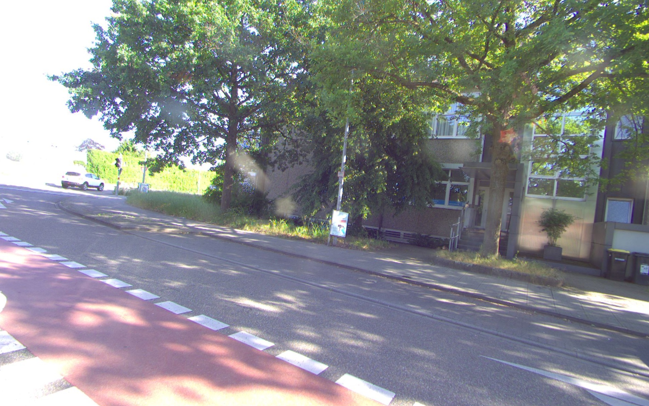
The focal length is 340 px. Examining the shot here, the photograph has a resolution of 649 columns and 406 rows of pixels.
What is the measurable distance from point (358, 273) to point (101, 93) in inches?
454

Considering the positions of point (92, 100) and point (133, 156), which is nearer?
point (92, 100)

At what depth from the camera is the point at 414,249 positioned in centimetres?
1503

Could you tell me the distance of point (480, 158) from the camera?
18120 millimetres

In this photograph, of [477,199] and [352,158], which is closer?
[352,158]

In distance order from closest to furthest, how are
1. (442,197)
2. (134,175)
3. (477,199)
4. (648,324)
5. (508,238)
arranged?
(648,324) → (508,238) → (477,199) → (442,197) → (134,175)

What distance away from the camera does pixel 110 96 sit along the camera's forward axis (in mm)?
12956

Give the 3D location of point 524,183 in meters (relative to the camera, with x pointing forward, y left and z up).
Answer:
(16.74, -9.85, 0.93)

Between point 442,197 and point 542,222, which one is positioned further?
point 442,197

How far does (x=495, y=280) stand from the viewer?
907 cm

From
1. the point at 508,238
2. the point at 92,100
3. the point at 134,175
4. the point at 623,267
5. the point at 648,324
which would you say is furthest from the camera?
the point at 134,175

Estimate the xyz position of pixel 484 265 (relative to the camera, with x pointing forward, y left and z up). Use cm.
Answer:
(985, -466, -174)

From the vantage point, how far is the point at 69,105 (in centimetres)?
1352

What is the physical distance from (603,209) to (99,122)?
22.6 m

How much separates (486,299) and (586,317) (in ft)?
5.81

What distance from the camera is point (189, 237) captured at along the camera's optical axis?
36.5 ft

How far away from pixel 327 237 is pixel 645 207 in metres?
14.1

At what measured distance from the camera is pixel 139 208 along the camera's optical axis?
1811 cm

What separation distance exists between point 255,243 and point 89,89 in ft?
27.0

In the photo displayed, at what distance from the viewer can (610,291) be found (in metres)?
9.44

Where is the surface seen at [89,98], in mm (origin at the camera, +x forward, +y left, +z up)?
(13855, 9471, 4053)

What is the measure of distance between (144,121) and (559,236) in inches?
780

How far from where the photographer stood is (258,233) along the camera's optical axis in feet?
43.9
